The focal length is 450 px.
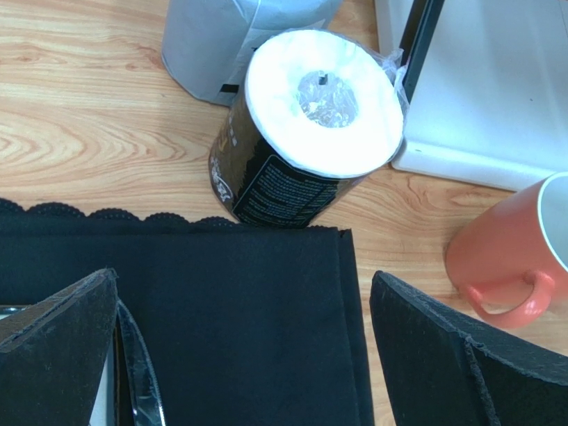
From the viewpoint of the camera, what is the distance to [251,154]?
26.5 centimetres

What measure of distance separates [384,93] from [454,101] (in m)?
0.172

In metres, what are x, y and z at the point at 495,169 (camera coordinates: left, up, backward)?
(-0.185, 0.038, -0.415)

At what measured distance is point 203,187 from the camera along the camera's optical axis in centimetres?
33.0

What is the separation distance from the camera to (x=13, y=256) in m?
0.255

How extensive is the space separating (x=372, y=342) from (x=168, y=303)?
15.3 cm

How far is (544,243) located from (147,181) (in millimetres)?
262

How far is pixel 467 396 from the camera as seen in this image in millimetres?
88

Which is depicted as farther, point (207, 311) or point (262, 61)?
point (207, 311)

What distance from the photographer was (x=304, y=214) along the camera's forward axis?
0.988ft

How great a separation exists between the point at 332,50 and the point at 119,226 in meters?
0.175

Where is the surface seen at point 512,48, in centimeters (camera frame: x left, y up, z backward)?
(-23.4, 17.0, -48.9)

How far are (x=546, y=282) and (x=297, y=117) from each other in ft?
0.616

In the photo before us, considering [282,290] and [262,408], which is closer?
[262,408]

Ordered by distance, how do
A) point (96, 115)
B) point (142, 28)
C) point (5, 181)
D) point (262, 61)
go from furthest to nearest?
point (142, 28) → point (96, 115) → point (5, 181) → point (262, 61)

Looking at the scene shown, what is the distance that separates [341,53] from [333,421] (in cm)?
23.3

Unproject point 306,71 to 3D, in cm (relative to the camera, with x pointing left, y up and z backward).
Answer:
(-1.3, 8.2, -26.7)

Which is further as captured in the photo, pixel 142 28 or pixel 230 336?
pixel 142 28

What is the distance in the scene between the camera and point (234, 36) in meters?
0.285

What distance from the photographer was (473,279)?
0.352 m

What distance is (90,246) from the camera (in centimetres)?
27.4

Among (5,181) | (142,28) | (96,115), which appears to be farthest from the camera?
(142,28)

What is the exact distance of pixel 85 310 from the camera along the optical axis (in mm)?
113
